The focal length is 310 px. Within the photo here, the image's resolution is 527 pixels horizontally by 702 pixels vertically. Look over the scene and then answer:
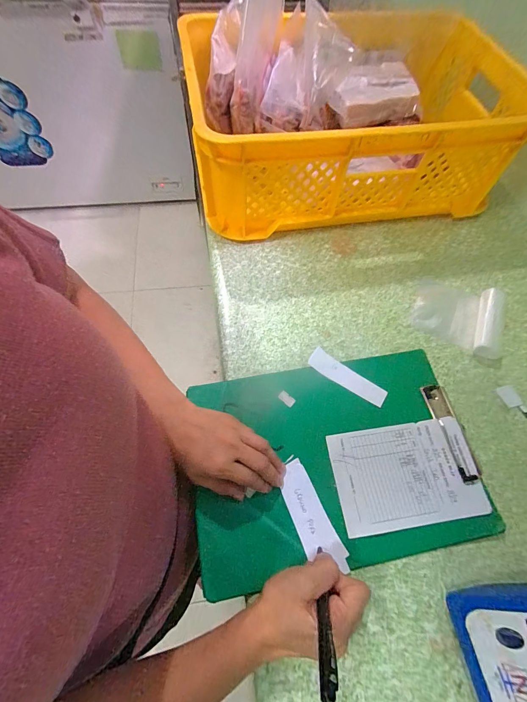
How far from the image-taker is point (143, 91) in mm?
1184

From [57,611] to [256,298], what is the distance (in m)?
0.387

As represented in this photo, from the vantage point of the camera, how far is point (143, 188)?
158.2 centimetres

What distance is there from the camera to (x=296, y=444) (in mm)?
373

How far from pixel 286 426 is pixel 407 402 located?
0.161 metres

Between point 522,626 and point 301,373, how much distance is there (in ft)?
0.988

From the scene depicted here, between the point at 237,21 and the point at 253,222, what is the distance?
301 millimetres

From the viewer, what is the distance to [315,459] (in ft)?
1.206

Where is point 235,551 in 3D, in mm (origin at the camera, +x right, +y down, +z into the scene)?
(-29, 207, 322)

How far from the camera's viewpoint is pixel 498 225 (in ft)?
1.876

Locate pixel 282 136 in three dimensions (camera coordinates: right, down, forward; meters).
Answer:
(0.023, -0.255, 0.372)

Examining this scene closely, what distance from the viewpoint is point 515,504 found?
0.359 m

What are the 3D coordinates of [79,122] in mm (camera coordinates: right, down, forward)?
(-750, -927, 1269)

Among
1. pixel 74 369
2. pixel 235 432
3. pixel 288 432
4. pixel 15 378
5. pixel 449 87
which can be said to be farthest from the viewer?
pixel 449 87

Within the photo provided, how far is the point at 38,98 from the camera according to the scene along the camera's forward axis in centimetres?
118.4

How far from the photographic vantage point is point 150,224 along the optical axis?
1.601 meters

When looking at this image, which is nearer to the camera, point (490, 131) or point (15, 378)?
point (15, 378)

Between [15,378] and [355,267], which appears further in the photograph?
[355,267]

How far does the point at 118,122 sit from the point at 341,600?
1.676m

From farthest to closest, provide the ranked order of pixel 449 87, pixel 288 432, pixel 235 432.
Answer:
pixel 449 87, pixel 288 432, pixel 235 432

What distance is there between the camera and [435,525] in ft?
1.122

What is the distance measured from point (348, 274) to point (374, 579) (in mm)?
398

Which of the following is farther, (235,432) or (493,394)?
(493,394)
